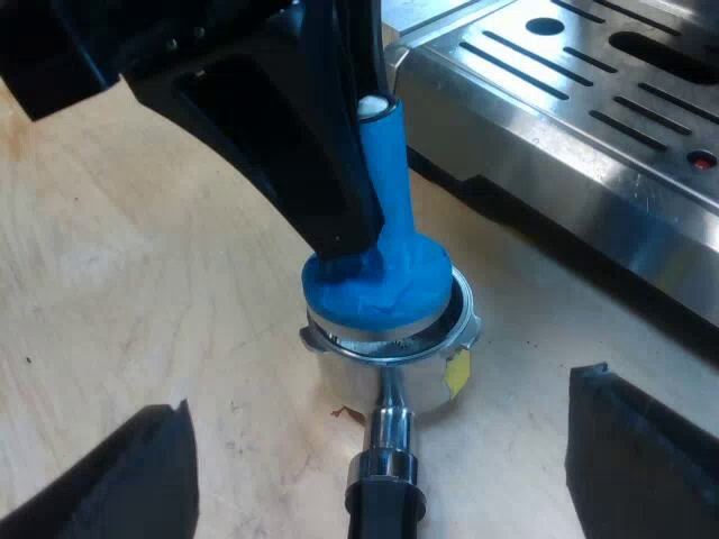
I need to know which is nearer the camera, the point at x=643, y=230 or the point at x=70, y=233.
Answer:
the point at x=643, y=230
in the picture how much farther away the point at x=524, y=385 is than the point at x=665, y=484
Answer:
7.1 in
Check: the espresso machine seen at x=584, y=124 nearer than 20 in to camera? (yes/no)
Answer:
yes
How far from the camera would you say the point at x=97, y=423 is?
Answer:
10.4 in
